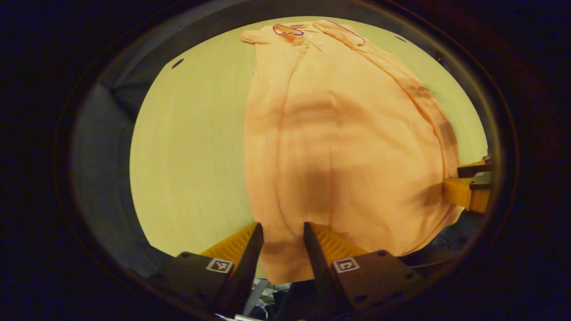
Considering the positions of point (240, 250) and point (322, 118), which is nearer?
point (240, 250)

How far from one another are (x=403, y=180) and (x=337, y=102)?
12.3 cm

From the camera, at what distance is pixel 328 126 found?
0.138 meters

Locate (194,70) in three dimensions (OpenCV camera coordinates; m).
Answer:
(-0.225, -0.260, 0.226)

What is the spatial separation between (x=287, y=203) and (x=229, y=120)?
0.135m

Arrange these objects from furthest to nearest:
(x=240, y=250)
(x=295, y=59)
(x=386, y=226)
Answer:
(x=295, y=59), (x=386, y=226), (x=240, y=250)

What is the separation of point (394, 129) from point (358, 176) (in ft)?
0.252

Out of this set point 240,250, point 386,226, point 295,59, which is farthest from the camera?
point 295,59

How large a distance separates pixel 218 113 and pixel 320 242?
21.0 cm

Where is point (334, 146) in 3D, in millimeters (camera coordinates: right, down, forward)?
(49, -19, 135)

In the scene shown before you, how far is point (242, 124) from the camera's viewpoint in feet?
0.529

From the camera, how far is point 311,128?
141 mm

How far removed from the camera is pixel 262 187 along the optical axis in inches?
5.67

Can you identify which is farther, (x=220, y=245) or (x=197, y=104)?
(x=197, y=104)

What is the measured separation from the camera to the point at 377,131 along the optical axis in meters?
0.127

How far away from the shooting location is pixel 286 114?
149mm

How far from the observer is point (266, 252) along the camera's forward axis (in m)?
0.135

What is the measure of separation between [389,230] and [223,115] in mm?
265

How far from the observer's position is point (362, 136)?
0.130 m

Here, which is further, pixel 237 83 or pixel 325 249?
pixel 237 83

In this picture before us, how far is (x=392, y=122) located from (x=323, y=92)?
3.56 inches

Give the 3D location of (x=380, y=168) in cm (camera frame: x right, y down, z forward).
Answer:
(9.8, 0.6, 12.3)

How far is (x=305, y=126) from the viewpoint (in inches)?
5.61
